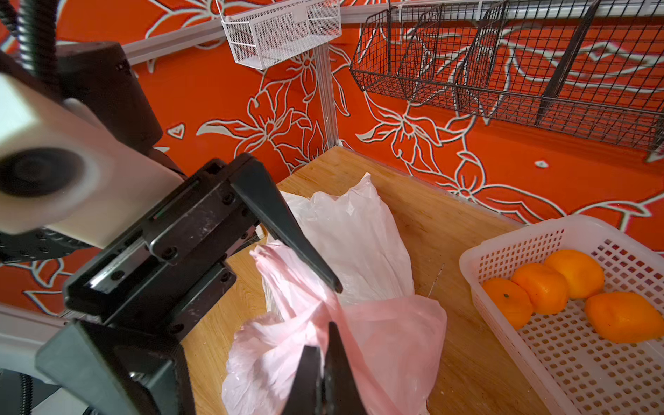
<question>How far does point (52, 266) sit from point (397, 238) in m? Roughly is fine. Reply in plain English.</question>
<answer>The distance from point (397, 238) to point (52, 266) is 0.77 meters.</answer>
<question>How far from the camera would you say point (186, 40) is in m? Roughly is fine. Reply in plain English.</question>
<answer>The depth of point (186, 40) is 0.50 meters.</answer>
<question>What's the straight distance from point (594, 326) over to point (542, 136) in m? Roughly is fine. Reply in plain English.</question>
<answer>Between point (594, 326) and point (542, 136), the distance is 0.32 meters.</answer>
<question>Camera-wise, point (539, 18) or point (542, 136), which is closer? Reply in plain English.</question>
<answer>Between point (539, 18) and point (542, 136), the lens is nearest to point (539, 18).</answer>
